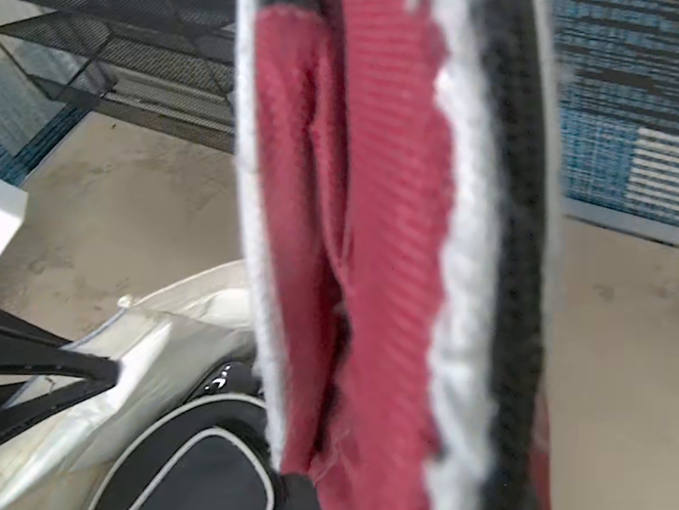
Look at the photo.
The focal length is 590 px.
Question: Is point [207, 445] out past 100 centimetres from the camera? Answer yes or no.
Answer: No

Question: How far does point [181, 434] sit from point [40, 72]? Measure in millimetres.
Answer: 607 millimetres

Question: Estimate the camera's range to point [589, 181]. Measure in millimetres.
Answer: 635 millimetres

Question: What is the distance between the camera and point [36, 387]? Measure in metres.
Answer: 0.380 metres

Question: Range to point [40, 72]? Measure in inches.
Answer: 34.6 inches

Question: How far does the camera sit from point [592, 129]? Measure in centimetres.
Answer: 57.3 centimetres

